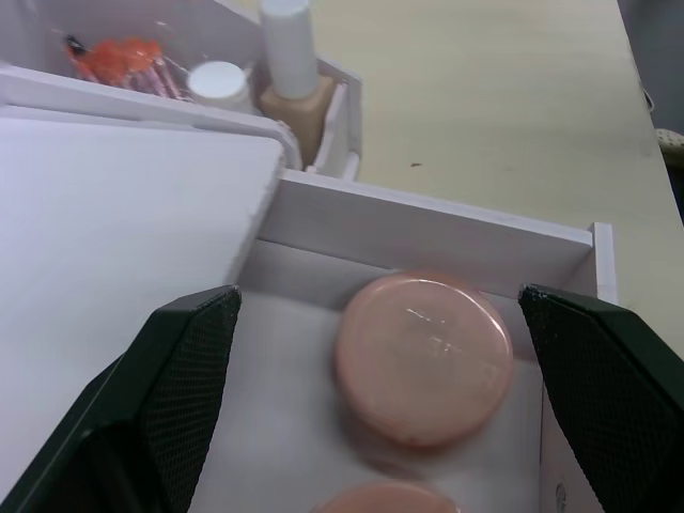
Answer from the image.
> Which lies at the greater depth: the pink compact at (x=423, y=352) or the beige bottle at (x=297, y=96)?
The beige bottle
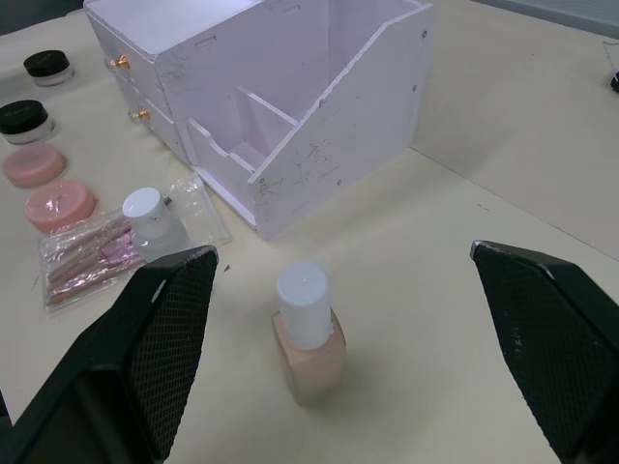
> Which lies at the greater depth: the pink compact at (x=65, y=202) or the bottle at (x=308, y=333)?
The pink compact
